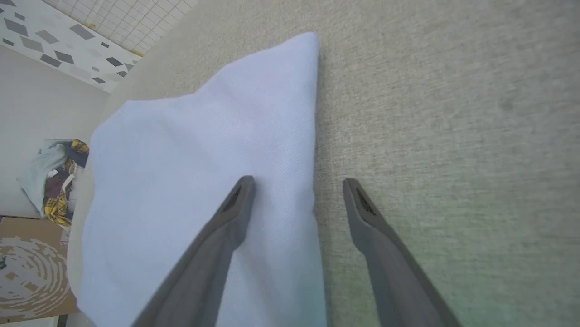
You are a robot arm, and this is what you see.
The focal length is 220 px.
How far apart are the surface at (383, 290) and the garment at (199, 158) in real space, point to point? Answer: 12.9 cm or so.
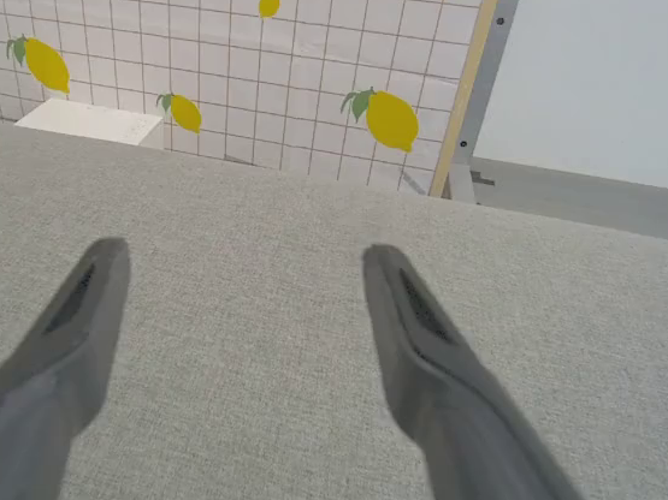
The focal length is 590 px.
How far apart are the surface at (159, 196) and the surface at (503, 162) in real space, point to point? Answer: 86.4 cm or so.
